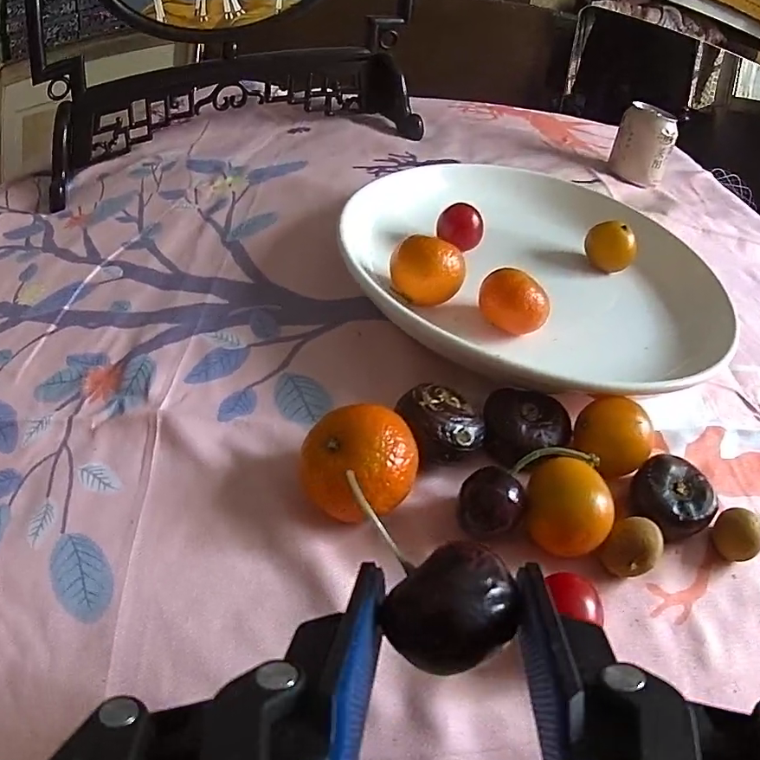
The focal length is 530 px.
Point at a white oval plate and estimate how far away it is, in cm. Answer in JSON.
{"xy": [665, 343], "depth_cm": 30.5}
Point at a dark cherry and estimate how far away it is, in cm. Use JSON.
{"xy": [452, 617], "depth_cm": 10.5}
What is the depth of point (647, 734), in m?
0.062
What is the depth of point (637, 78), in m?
0.972
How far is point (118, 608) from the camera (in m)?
0.162
